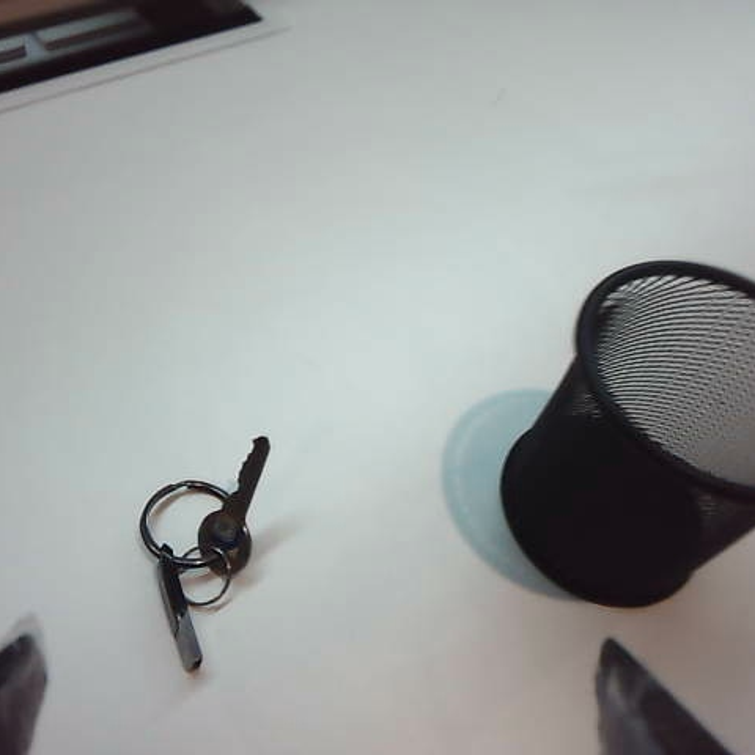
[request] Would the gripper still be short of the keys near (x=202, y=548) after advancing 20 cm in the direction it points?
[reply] No
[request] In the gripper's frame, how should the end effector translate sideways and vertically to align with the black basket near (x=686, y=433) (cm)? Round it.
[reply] right by 12 / down by 7
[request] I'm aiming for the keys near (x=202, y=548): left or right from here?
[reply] left
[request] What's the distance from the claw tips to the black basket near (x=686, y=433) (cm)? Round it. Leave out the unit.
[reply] 22
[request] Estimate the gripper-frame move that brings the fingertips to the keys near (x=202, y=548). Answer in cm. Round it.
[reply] left by 6 / down by 10 / forward by 13
